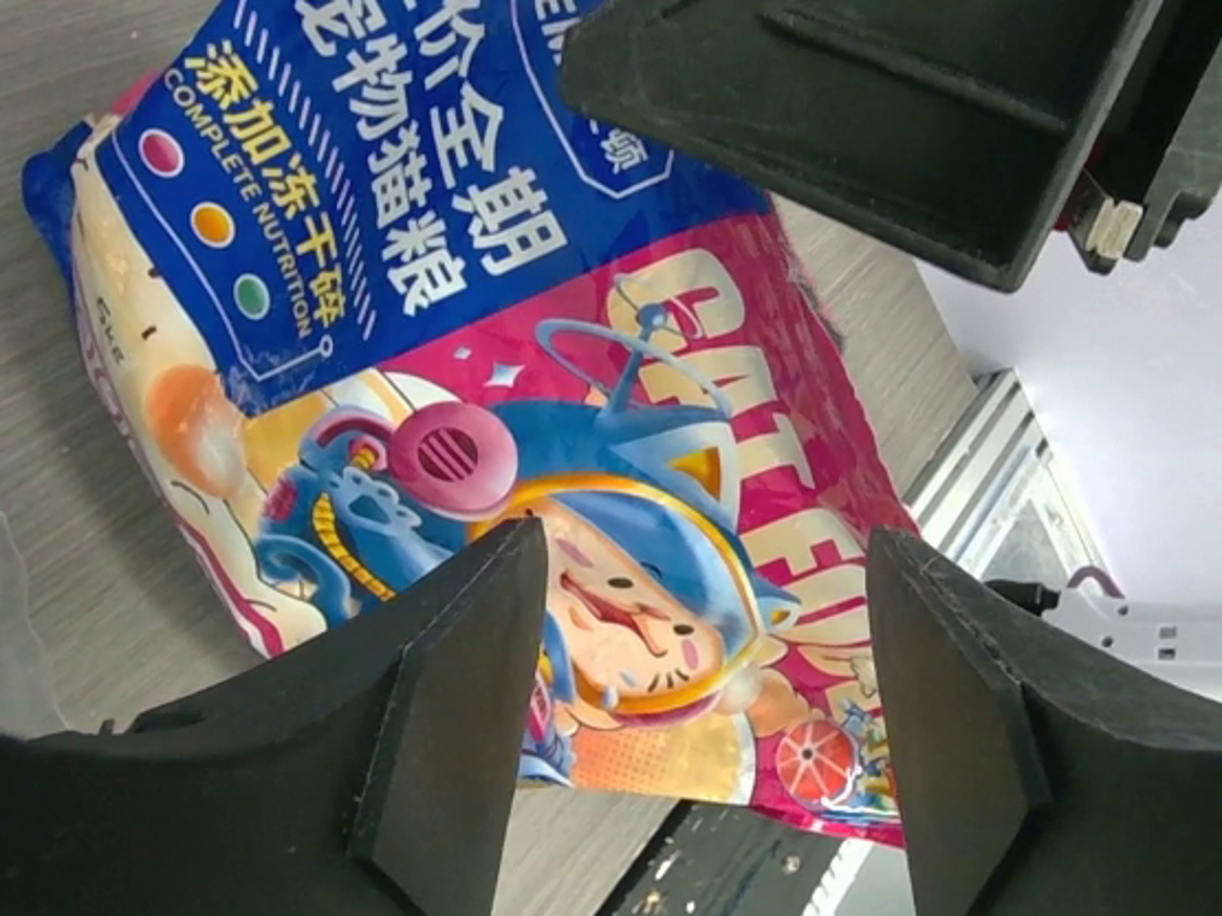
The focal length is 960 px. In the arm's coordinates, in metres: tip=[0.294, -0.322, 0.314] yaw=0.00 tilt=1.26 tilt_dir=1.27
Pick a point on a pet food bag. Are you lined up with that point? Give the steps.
Pet food bag: pixel (450, 320)
Spot straight below the gripper: (276, 608)
Offset right in the image: about -0.005 m (measured in the arm's xy plane; from this camera angle, the point appears right of the landing spot)
Offset up in the image: about 0.059 m
Image right, in the arm's axes = (cos(yaw), sin(yaw)) = (cos(0.00), sin(0.00)) = (1.000, 0.000)
Image up, in the arm's axes = (-sin(yaw), cos(yaw)) = (0.000, 1.000)
Move = offset right * image right + offset up * image up = -0.005 * (1.000, 0.000) + 0.059 * (0.000, 1.000) = (-0.005, 0.059) m
Target = tip + move = (0.294, -0.322) + (-0.005, 0.059) = (0.289, -0.263) m
Length of the move = sqrt((-0.005)^2 + 0.059^2) = 0.059 m
Lined up (within 0.02 m)? 0.059 >= 0.02, so no
